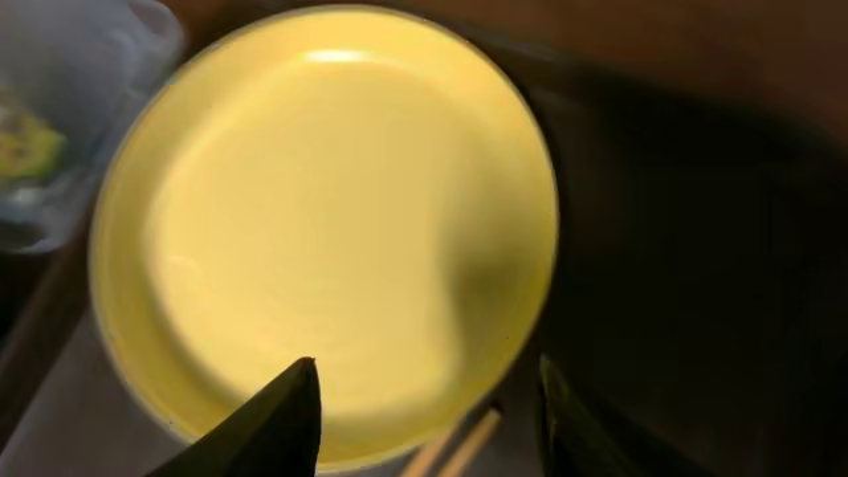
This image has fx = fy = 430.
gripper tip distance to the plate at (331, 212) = 106 mm.
